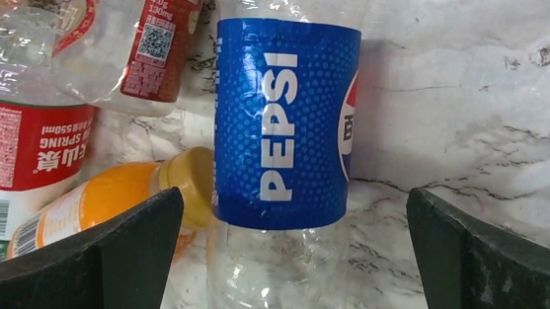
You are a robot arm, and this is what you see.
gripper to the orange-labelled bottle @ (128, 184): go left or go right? left
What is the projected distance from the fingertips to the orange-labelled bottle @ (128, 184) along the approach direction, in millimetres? 27
